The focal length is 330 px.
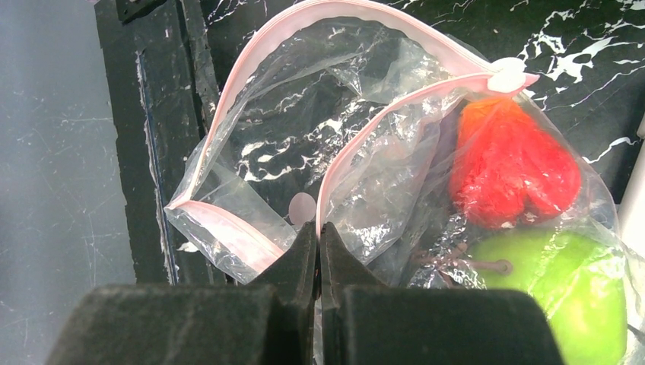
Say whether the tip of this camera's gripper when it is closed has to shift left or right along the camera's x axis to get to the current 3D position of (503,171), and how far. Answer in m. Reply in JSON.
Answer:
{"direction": "right", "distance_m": 0.090}

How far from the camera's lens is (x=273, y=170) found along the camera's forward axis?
11.85 inches

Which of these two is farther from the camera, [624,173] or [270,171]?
[270,171]

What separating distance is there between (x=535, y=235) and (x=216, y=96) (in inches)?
11.75

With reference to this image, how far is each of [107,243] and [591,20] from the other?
0.491 m

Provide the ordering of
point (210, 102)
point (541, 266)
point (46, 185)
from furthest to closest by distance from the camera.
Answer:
1. point (46, 185)
2. point (210, 102)
3. point (541, 266)

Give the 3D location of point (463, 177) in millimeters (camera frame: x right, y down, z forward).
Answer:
(75, -4, 176)

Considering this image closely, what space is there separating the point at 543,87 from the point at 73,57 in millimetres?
534

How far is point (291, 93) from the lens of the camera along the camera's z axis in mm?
298

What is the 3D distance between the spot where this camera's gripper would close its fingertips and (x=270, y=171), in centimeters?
16.3

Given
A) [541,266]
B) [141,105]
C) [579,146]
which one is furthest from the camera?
[141,105]

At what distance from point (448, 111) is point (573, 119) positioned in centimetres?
10.4

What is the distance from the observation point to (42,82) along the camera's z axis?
0.457 metres

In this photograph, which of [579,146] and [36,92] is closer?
[579,146]

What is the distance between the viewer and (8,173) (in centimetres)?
47.6

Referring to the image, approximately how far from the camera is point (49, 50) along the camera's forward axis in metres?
0.455

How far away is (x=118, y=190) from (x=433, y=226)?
0.357 metres

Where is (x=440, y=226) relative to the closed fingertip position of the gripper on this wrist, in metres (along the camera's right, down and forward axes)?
(0.068, 0.004, 0.037)

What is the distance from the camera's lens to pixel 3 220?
18.65 inches

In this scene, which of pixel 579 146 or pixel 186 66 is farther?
pixel 186 66

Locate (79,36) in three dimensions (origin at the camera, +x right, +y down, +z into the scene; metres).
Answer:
(-0.321, -0.198, 0.430)

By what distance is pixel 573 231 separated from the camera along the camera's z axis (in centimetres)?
14.8

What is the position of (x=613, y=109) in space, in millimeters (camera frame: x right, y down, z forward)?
(184, -49, 206)

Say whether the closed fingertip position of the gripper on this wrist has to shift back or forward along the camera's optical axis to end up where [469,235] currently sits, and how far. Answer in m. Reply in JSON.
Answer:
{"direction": "forward", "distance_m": 0.026}

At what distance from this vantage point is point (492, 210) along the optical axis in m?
0.165

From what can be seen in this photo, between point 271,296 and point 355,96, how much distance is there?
253 millimetres

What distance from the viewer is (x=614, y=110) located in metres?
0.206
